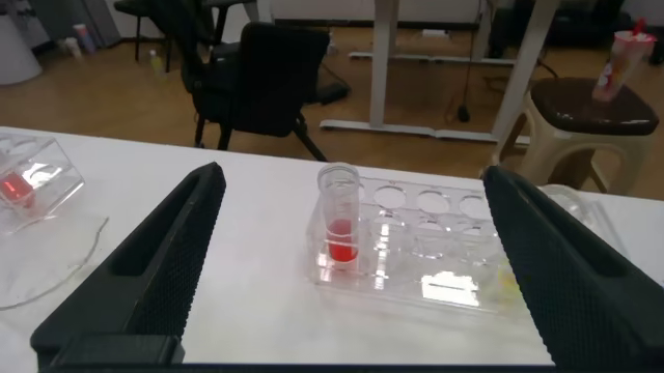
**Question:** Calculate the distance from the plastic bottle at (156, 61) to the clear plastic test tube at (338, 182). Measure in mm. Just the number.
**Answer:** 2387

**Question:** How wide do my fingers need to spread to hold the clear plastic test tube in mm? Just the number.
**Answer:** 28

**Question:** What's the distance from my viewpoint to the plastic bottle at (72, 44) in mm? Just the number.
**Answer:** 2678

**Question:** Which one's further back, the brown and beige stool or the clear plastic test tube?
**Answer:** brown and beige stool

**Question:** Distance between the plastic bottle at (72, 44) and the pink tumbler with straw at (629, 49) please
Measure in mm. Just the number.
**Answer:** 3475

